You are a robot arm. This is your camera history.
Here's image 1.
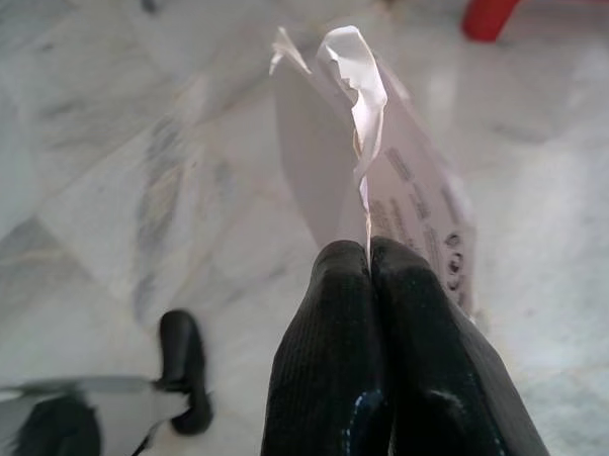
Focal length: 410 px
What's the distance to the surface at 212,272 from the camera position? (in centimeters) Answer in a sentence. That's 71.9 centimeters.
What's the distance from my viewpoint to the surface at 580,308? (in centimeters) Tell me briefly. 64.4 centimeters or so.
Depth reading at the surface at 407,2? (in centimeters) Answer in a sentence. The depth is 87.3 centimeters.
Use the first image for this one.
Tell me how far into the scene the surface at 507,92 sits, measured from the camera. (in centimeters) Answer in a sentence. It's about 85.7 centimeters away.
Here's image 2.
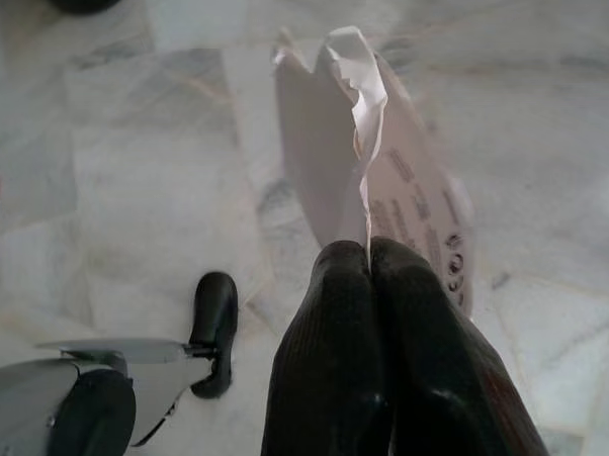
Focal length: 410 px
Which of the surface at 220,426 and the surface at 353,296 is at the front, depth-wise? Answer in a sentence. That would be the surface at 353,296.
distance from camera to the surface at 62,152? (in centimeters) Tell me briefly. 79.5 centimeters or so.
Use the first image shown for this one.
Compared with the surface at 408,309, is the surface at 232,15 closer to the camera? No.
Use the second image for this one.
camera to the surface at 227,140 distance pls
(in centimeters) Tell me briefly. 71.7 centimeters, roughly.
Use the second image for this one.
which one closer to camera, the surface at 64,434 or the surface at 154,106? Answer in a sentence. The surface at 64,434 is nearer the lens.
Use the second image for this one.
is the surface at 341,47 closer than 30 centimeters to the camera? Yes.
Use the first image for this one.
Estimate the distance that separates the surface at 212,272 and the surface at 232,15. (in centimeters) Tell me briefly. 55.0 centimeters
